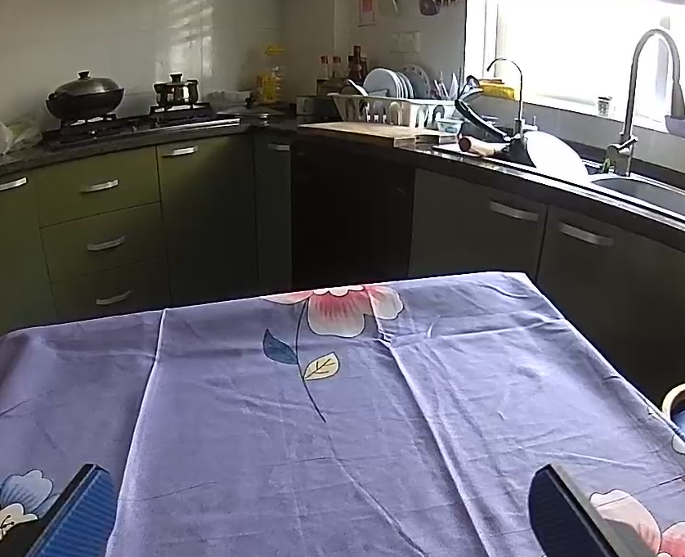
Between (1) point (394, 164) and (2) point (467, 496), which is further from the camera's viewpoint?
(1) point (394, 164)

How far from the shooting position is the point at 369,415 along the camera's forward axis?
1.365 ft

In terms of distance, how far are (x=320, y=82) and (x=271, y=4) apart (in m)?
0.63

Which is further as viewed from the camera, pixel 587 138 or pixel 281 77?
pixel 281 77

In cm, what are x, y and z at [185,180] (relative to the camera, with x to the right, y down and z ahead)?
(-58.8, -38.1, 182.6)

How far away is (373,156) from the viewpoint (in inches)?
55.10

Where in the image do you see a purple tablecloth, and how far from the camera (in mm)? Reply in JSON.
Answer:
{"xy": [325, 491], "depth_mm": 333}

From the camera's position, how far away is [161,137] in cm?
171.6

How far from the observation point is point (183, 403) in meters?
0.42

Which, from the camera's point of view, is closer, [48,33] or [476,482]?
[476,482]

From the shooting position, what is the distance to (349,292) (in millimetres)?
583

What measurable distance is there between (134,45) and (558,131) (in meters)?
1.79

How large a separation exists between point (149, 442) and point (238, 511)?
0.11 metres

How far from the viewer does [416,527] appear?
0.30 metres

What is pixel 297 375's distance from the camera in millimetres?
468

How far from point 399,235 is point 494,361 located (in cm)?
91.7

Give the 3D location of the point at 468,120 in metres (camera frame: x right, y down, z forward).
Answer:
(0.378, -0.478, 1.432)

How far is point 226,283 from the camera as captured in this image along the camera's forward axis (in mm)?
2071

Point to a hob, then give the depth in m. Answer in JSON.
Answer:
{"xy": [119, 126], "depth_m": 1.771}
